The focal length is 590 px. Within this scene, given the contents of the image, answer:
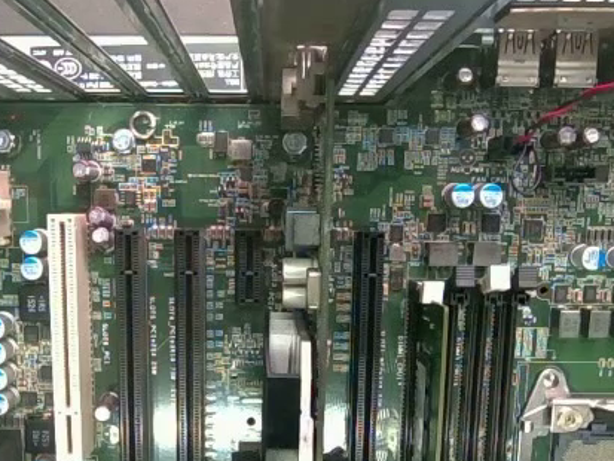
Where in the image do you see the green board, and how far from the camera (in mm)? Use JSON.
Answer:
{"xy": [235, 174], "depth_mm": 203}

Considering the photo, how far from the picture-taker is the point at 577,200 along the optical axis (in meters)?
0.210

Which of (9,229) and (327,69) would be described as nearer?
(327,69)

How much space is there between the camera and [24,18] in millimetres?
116

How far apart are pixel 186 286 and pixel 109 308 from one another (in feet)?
0.095

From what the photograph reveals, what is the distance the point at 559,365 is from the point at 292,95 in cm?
13.5

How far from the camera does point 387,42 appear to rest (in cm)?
13.2

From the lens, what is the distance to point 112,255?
0.658 ft

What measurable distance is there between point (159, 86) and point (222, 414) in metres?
0.114

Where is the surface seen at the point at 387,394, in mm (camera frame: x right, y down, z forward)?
(29, 59, 209)

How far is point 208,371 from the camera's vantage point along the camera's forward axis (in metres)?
0.204

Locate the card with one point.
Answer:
[290,440]

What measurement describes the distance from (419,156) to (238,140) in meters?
0.062

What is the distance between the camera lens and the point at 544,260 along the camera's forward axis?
0.210m

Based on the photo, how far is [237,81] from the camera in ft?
0.581

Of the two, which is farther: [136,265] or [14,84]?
[136,265]

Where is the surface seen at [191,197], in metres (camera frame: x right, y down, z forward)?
(-0.040, -0.011, 0.202)

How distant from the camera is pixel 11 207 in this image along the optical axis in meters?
0.195

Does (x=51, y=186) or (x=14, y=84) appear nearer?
(x=14, y=84)
